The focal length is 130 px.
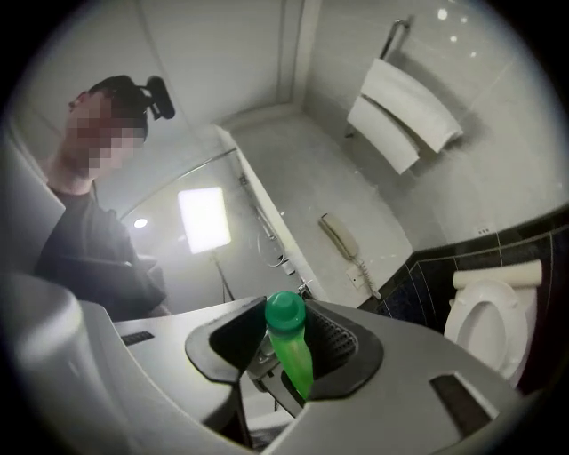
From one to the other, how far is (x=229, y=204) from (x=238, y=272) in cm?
62.7

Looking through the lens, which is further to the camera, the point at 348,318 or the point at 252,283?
the point at 252,283

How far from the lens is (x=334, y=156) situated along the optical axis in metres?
0.72

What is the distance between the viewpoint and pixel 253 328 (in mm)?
81

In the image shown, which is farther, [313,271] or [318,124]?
[318,124]

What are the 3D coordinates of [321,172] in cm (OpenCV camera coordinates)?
(18.5, -29.9, 67.2)

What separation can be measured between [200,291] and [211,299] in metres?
0.14

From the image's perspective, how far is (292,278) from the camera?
1.13 m

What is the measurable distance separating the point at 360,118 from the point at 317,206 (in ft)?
1.51

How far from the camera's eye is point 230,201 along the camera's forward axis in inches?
47.64

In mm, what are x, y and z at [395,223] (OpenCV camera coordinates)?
(607, -31, 632)

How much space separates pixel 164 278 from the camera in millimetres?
1089

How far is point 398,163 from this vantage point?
416 millimetres

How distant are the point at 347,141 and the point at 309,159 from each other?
27.1 cm

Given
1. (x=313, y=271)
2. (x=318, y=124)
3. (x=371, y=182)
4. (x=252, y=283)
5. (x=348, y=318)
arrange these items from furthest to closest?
(x=252, y=283) → (x=318, y=124) → (x=371, y=182) → (x=313, y=271) → (x=348, y=318)

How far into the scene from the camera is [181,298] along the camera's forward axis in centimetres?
106.1

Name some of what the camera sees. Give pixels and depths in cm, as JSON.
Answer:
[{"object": "cap", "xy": [286, 312], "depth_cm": 9.5}]

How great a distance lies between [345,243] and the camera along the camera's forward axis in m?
0.52
